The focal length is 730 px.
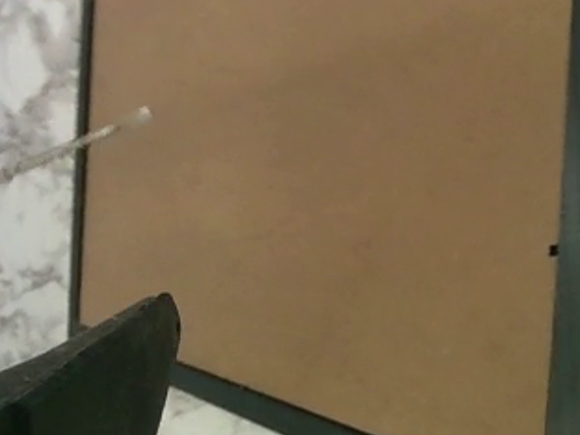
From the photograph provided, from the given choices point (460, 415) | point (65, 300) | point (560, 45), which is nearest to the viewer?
point (560, 45)

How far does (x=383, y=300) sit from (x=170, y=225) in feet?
0.632

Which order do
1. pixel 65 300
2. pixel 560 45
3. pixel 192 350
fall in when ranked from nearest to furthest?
pixel 560 45 < pixel 192 350 < pixel 65 300

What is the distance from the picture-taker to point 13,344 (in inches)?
28.26

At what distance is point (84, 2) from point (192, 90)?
0.564 feet

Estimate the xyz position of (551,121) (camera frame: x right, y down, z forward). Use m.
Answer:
(0.094, -0.035, 0.253)

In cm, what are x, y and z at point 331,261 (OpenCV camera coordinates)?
(2.0, 2.1, 34.9)

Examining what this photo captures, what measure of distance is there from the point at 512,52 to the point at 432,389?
14.0 centimetres

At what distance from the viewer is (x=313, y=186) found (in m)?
0.362

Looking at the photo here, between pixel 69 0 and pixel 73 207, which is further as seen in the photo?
pixel 69 0

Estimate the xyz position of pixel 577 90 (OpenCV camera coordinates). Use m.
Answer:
(0.100, -0.045, 0.242)

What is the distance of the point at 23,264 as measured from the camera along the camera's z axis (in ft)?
2.311

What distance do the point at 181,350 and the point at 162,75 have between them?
0.569 feet

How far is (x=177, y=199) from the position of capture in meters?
0.466

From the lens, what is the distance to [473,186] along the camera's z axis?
0.282 meters

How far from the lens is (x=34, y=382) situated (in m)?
0.106

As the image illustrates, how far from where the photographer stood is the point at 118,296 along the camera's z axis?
0.526 meters

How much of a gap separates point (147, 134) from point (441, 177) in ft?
0.843

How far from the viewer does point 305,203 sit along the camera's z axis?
36.6 centimetres

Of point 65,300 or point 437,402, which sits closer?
point 437,402

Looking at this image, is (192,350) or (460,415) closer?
(460,415)

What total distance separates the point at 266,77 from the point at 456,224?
0.152 m

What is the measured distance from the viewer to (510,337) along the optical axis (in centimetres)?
26.6
